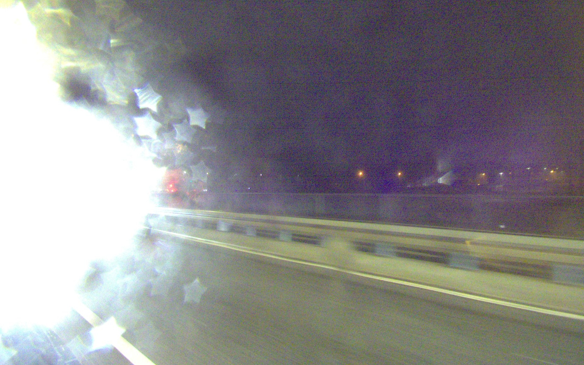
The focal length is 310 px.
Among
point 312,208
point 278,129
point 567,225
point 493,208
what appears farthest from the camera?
point 312,208

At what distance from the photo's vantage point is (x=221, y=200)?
1451 cm

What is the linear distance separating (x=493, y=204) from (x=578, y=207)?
1422 millimetres

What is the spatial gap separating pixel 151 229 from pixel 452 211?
9.98 metres

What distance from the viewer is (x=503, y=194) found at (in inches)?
271

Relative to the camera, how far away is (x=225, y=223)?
9346mm

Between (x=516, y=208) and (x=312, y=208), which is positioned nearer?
(x=516, y=208)

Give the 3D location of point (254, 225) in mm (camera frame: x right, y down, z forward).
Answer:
(-991, 1089, 8024)

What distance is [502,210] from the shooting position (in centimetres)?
694

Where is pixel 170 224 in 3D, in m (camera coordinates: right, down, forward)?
(-4.80, 1.59, 11.94)

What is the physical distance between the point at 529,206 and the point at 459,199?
53.3 inches

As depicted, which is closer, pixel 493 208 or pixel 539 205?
pixel 539 205

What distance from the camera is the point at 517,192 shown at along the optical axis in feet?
22.5

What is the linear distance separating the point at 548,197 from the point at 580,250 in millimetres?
2929

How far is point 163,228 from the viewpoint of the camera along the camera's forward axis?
10783 millimetres

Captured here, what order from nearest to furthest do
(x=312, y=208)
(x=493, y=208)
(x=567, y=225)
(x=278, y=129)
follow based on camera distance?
(x=278, y=129) < (x=567, y=225) < (x=493, y=208) < (x=312, y=208)

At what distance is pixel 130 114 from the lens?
2.71m

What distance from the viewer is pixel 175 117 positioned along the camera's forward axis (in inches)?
102

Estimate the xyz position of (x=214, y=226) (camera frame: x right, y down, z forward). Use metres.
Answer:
(-2.73, 1.49, 10.62)

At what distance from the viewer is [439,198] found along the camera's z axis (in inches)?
305

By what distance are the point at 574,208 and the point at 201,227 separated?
9.72m

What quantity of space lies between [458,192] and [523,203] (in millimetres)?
1315

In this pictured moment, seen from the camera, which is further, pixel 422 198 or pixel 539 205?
pixel 422 198
